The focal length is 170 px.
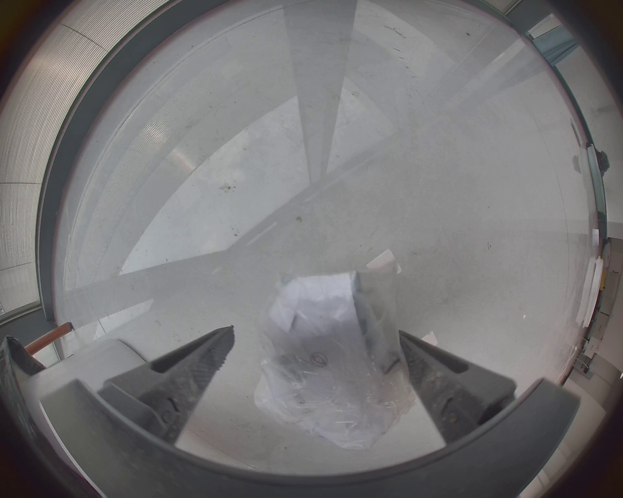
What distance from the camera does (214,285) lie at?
13.2cm

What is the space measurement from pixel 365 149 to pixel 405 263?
0.308 ft

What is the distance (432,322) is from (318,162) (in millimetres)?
164

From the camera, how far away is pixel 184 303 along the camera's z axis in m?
0.134

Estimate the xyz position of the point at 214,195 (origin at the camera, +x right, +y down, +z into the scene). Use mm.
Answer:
(-82, -46, 129)

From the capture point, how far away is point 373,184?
12.0cm

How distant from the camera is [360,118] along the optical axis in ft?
0.385

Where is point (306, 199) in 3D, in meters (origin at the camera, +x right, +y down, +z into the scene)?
(-0.003, -0.038, 0.125)

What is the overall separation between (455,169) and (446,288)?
0.105 meters

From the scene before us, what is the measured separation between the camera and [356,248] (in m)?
0.122

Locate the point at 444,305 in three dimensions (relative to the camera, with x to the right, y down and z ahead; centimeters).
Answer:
(11.6, 4.9, 11.9)

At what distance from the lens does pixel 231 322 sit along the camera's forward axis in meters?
0.131

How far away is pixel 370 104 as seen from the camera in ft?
0.377

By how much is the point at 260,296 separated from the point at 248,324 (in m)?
0.029

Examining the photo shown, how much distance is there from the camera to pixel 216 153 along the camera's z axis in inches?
4.93

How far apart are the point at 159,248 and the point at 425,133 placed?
0.271 meters

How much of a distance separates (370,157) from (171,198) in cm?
18.1

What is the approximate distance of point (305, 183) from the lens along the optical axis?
0.124 metres
